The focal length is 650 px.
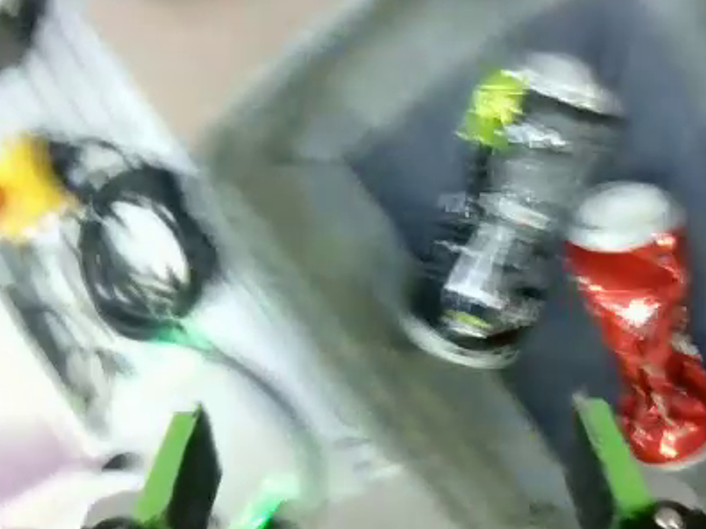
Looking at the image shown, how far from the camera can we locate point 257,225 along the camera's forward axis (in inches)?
10.94

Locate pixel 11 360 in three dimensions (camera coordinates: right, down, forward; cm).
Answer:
(-33.6, 9.5, 57.0)

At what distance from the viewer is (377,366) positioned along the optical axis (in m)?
0.302

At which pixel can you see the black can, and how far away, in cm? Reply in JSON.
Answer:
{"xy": [514, 214], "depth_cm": 25.6}

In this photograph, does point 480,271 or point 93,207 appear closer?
point 480,271

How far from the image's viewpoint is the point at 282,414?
56.1cm

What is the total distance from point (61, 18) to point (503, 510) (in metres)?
0.503

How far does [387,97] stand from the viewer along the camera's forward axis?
292 mm

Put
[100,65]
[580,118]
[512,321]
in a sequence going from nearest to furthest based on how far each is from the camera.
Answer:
[580,118]
[512,321]
[100,65]

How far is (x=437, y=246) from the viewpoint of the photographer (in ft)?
1.003

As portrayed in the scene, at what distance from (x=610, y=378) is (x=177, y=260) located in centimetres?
35.4

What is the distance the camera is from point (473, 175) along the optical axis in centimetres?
28.7

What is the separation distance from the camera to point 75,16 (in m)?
0.485

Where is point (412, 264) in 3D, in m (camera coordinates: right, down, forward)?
(0.030, 0.000, 0.324)

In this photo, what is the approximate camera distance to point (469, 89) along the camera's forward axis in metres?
0.282

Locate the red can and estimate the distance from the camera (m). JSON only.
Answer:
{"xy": [653, 349], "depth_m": 0.259}

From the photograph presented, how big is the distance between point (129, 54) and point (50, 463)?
413 millimetres

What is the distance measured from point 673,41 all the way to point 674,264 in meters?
0.096

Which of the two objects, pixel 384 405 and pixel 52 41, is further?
pixel 52 41
